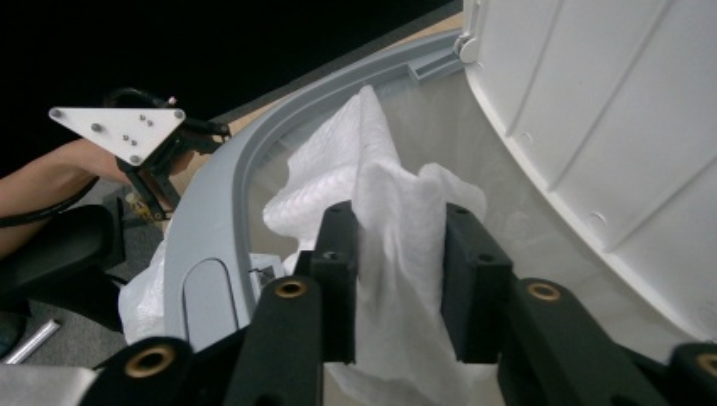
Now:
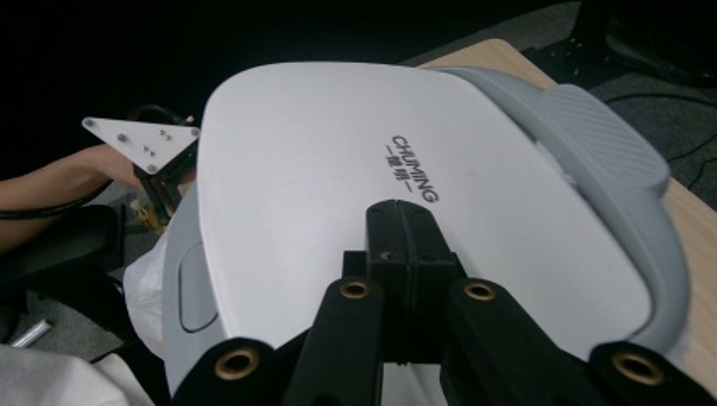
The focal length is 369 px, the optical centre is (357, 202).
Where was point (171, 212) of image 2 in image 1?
[166, 207]
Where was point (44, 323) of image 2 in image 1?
[53, 323]
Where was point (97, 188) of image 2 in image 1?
[83, 187]
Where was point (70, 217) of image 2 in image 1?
[59, 220]
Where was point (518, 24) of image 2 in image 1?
out of view
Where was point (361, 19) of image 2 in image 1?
out of view
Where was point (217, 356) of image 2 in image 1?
on the gripper
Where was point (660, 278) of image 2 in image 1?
out of view
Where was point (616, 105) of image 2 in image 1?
hidden
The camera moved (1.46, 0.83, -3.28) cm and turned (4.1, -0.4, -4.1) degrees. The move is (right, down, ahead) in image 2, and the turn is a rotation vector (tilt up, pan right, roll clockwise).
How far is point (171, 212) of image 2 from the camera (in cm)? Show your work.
Same point in image 1: (166, 207)
Lens distortion: small
Without the rotation = (166, 207) rotated by (-4.1, 0.4, 4.1) degrees = (168, 220)
Disparity in y = 220 − 212 = 8 px, too small to triangulate
Depth by eye ≈ 39.4 cm
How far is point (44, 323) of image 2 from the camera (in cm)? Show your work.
Same point in image 1: (53, 323)
Lens distortion: small
Without the rotation = (53, 323) rotated by (-4.1, 0.4, 4.1) degrees = (41, 329)
Disparity in y = 329 − 323 = 6 px, too small to triangulate
Depth by eye ≈ 121.1 cm
